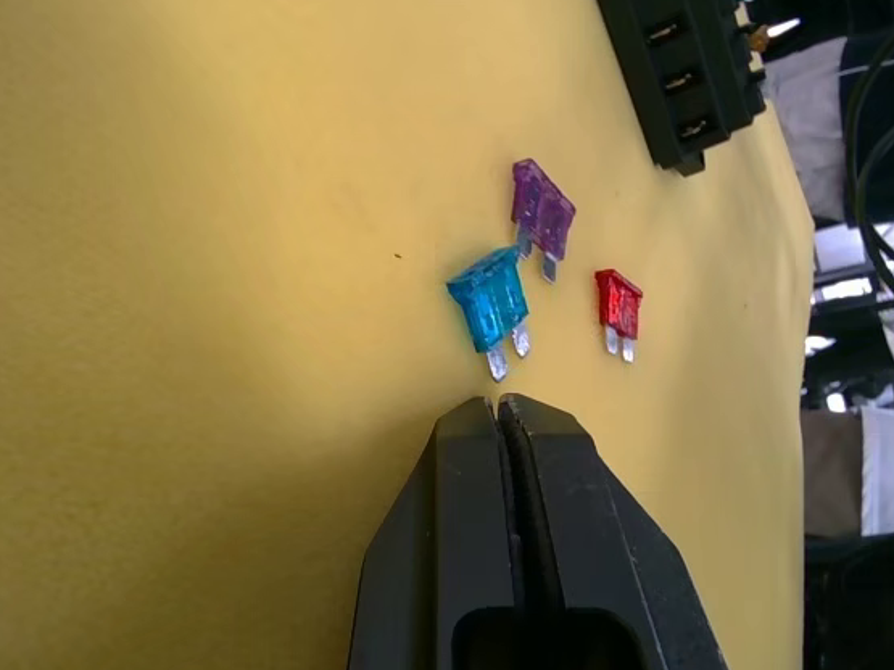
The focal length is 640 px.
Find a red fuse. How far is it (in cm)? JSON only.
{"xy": [619, 295], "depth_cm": 15.3}
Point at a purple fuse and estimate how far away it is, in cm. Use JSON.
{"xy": [543, 215], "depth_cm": 13.0}
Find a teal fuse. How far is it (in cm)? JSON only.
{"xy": [487, 289], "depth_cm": 10.7}
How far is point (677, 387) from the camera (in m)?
0.180
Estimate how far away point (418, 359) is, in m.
0.096
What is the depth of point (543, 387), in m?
0.125
